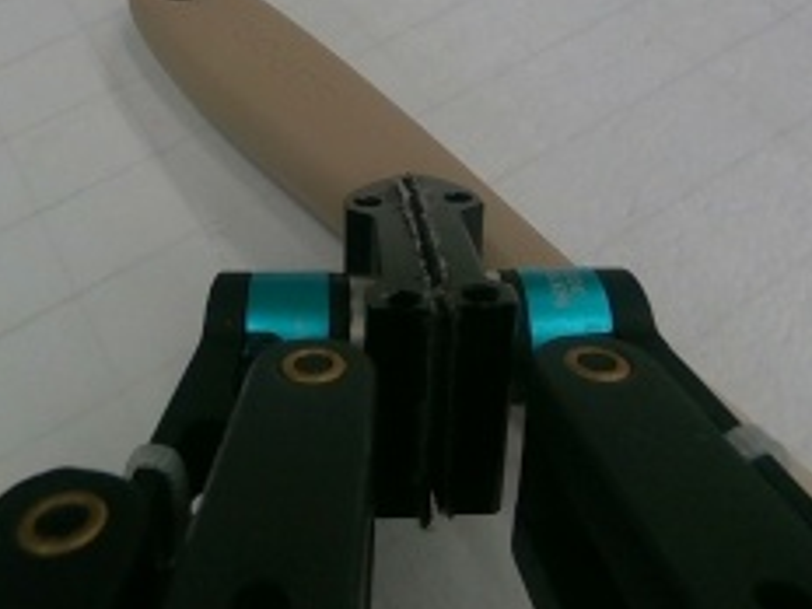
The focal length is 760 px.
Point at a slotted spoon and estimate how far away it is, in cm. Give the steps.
Position in the image: (288, 113)
Edge pixels: (287, 190), (377, 87)
Apparent size = sqrt((377 - 287)^2 + (190 - 87)^2) = 137 px
Physical size ≈ 2.2 cm
Depth = focal length * physical size / apparent size = 760 * 2.2 / 137 = 12.2 cm
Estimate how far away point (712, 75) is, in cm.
14.0
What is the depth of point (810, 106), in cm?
13.5
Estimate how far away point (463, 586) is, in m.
0.098
